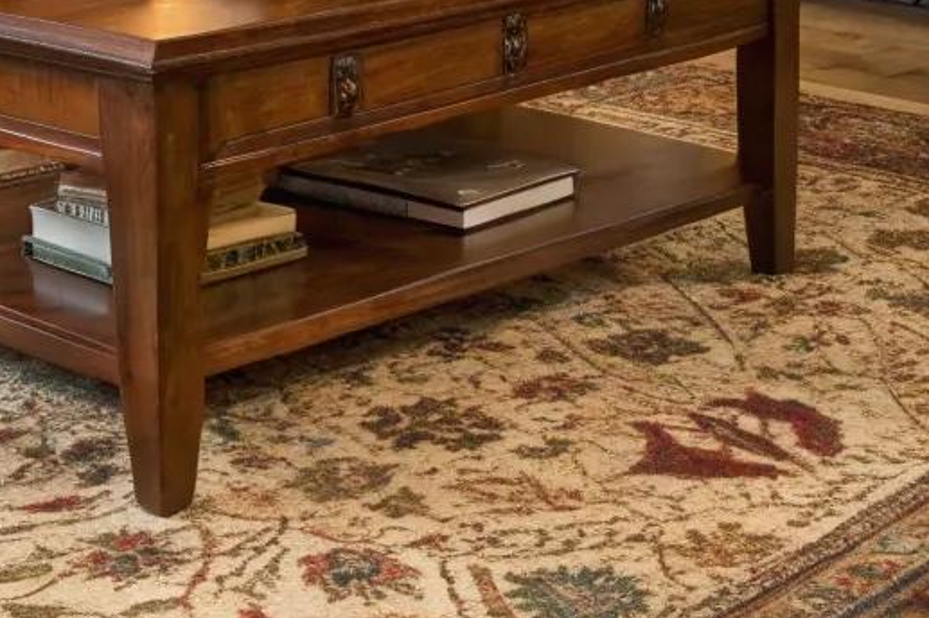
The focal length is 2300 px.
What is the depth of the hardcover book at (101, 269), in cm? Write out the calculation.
Edge pixels: (24, 255), (305, 253)
Real size ≈ 32.5 cm
Size in pixels = √((305 − 24)² + (255 − 253)²) = 281 px
Depth = focal length × real size ÷ size in pixels = 2300 × 32.5 ÷ 281 = 266.0 cm
